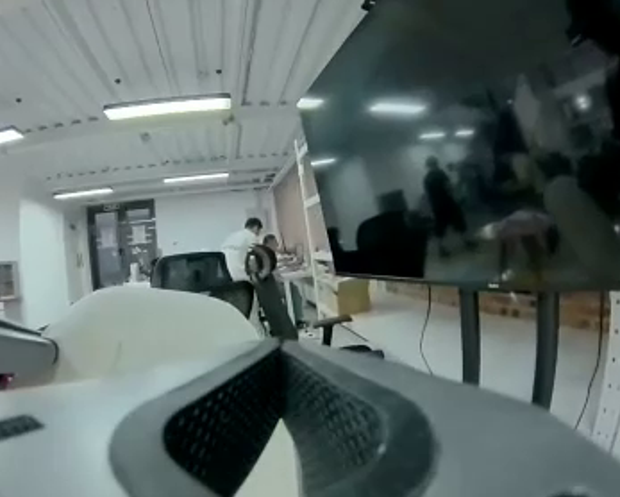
Prompt: Can you see whether pixel (477, 358) or the cushion at (150, 322) is farther from the camera?
Response: pixel (477, 358)

Prompt: In this picture, how far from the camera is pixel (502, 261)?
Response: approximately 0.433 metres

Prompt: What is the Euclidean distance between the cushion at (150, 322) and pixel (304, 81)?
Response: approximately 2.942 metres

Prompt: Estimate the extra distance from the camera to pixel (304, 81) compared with pixel (456, 143).
Response: approximately 2.075 metres

Prompt: Tell me the distance between the camera and pixel (61, 195).
Response: approximately 3.402 metres

Prompt: From the camera's point of view, is pixel (343, 160) or pixel (95, 360) farther away?
Response: pixel (343, 160)

Prompt: Any idea how far pixel (456, 143) is from pixel (502, 261)?
Response: approximately 0.230 metres

